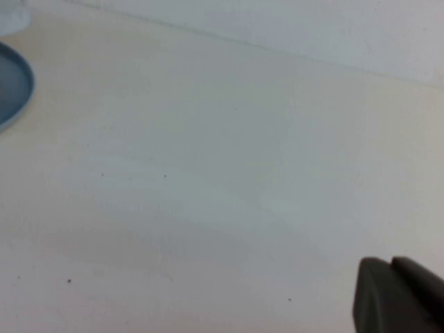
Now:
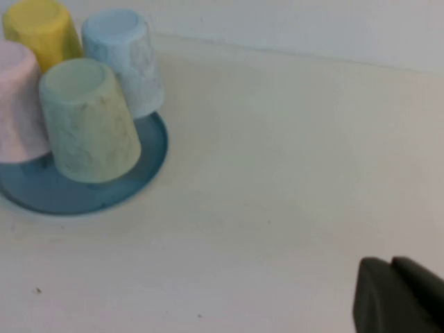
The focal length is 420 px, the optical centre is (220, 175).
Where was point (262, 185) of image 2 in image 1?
[153, 139]
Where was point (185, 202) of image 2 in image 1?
[50, 151]
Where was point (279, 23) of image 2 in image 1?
out of view
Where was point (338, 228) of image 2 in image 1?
[243, 183]
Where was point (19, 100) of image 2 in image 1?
out of view
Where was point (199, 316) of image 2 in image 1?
[62, 281]
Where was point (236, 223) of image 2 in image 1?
[120, 176]
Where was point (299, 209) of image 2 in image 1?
[197, 164]
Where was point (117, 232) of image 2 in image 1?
out of view
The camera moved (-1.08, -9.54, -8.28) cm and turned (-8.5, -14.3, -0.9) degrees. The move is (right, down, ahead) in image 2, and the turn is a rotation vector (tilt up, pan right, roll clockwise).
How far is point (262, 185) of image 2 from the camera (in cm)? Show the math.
Match in image 1: (153, 139)
Lens distortion: small
Corrected for the turn = (153, 139) rotated by (8.5, 14.3, 0.9) degrees = (259, 75)
Parallax in y = 75 − 185 = -110 px
Pixels from centre = 75 − 175 = -100 px
Depth = (focal length × move down − pixels from centre × move ahead) / parallax = (420 × (-9.54) − (-100) × (-8.28)) / (-110) = (-4006.8 − 828) / (-110) = -4834.8 / (-110) = 44.0 cm
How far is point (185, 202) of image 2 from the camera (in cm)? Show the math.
Match in image 1: (50, 151)
Lens distortion: small
Corrected for the turn = (50, 151) rotated by (8.5, 14.3, 0.9) degrees = (162, 89)
Parallax in y = 89 − 202 = -113 px
Pixels from centre = 89 − 175 = -86 px
Depth = (focal length × move down − pixels from centre × move ahead) / parallax = (420 × (-9.54) − (-86) × (-8.28)) / (-113) = (-4006.8 − 712.08) / (-113) = -4718.88 / (-113) = 41.8 cm
